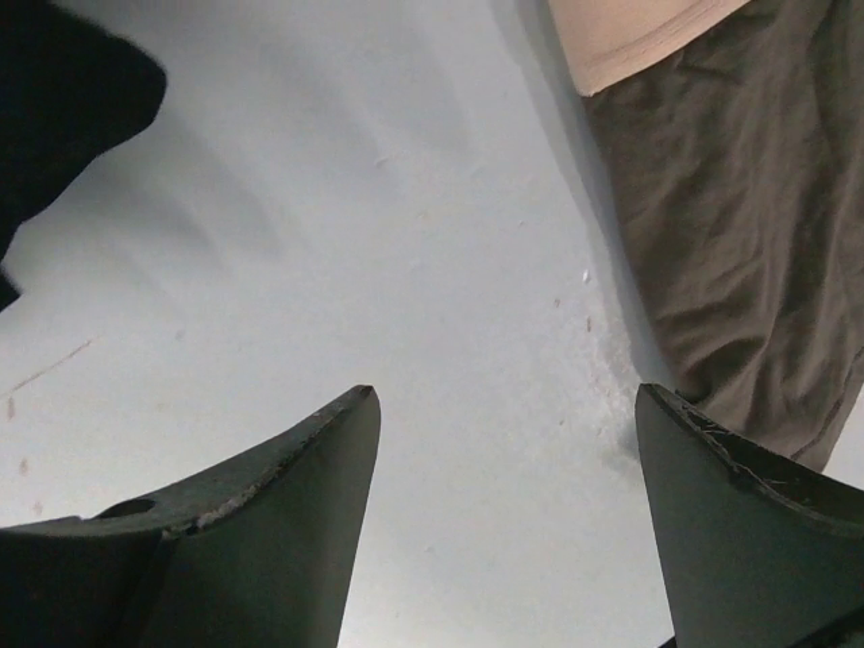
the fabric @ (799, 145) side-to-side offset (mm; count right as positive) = 105
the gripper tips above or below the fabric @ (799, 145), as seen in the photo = below
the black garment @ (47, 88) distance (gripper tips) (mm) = 114
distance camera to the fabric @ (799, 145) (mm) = 207
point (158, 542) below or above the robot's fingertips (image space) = below
